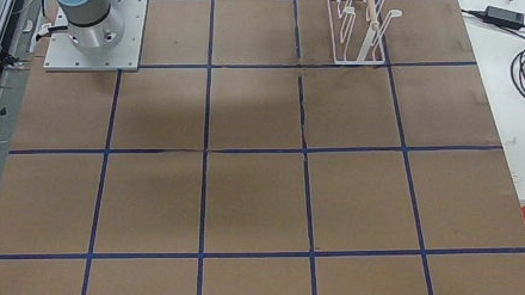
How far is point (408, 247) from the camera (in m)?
0.948
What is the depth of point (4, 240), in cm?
96.3
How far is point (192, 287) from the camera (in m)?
0.913
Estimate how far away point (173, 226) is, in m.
0.976
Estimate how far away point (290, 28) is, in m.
1.243
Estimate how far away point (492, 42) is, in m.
1.303
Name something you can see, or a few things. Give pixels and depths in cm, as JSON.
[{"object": "black power adapter", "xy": [498, 13], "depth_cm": 133.0}]
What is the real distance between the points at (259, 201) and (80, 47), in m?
0.633
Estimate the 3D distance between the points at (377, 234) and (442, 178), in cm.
21.0
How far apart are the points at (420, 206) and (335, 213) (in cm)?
19.2
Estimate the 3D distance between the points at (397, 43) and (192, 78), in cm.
57.1
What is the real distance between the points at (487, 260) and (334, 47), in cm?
61.3
